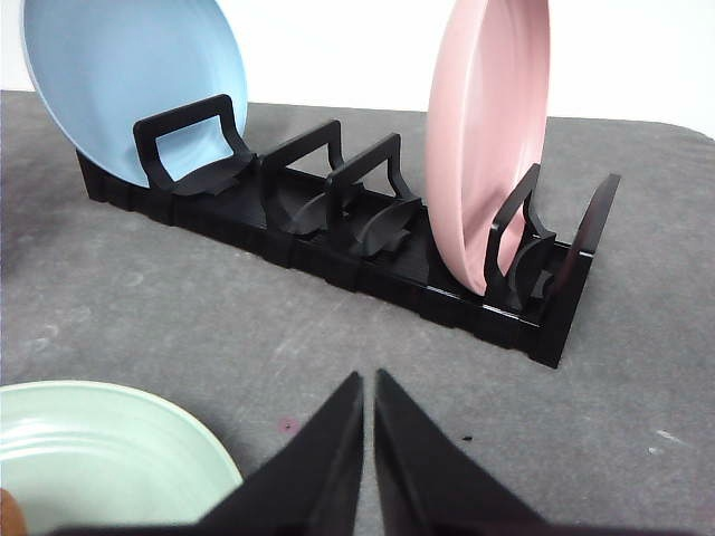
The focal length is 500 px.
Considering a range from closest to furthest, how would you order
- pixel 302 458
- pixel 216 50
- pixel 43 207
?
pixel 302 458 → pixel 43 207 → pixel 216 50

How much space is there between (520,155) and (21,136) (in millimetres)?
522

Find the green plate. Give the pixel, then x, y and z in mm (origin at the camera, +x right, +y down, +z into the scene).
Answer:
(102,447), at (-119, 81, 229)

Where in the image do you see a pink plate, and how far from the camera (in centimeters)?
(487, 133), 34.6 centimeters

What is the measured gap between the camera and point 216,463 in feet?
0.69

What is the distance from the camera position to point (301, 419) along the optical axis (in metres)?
0.26

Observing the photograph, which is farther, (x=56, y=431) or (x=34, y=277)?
(x=34, y=277)

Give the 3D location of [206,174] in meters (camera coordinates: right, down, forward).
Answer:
(-0.141, -0.080, 0.442)

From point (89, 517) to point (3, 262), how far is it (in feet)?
0.76

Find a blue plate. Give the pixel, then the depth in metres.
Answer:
[129, 84], 0.419 metres

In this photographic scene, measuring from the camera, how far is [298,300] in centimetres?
33.8

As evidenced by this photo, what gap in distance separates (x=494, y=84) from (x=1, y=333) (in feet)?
1.12

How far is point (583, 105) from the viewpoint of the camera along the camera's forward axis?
2.207ft

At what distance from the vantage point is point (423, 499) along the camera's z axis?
71 mm

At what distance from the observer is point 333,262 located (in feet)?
1.13

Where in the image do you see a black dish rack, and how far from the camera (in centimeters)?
(358, 240), 35.5 centimeters

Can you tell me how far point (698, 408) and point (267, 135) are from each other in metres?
0.49

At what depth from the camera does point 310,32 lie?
64.4 cm

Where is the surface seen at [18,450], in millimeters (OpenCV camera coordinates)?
(-155, 82, 224)

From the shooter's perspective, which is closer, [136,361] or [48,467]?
[48,467]

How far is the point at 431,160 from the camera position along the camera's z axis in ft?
0.82
